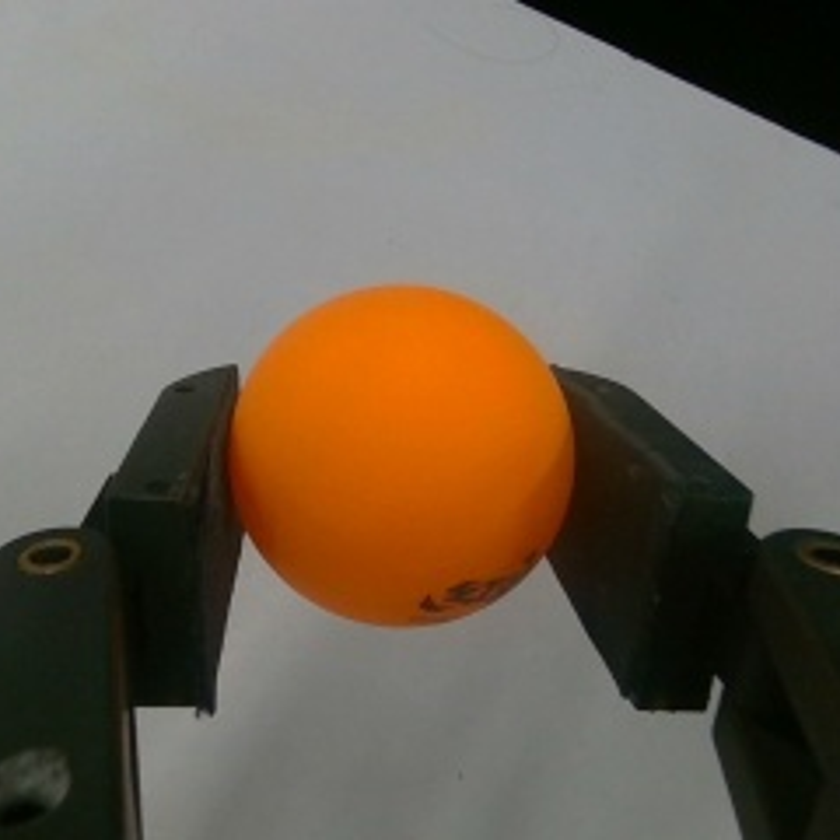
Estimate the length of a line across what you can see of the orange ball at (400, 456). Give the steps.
True span ≈ 4.0 cm
Endpoints: (229, 456), (572, 456)
Span in the image = 572 − 229 = 343 px
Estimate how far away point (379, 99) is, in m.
0.26
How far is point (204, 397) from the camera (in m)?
0.10
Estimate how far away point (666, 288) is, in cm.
23.6
